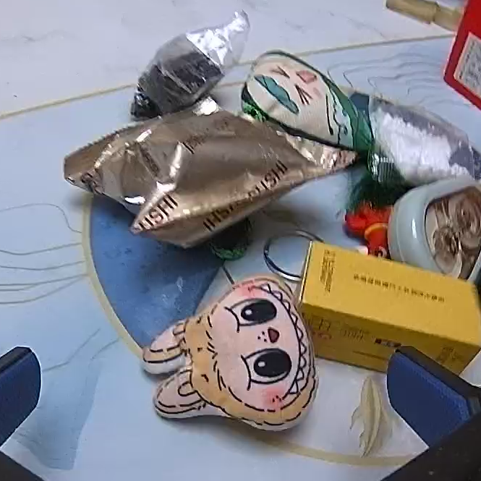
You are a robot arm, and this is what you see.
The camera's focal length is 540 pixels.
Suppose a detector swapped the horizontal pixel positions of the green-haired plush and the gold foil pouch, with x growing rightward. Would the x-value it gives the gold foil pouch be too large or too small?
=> Too large.
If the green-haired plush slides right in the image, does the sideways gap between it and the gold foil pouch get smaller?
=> No.
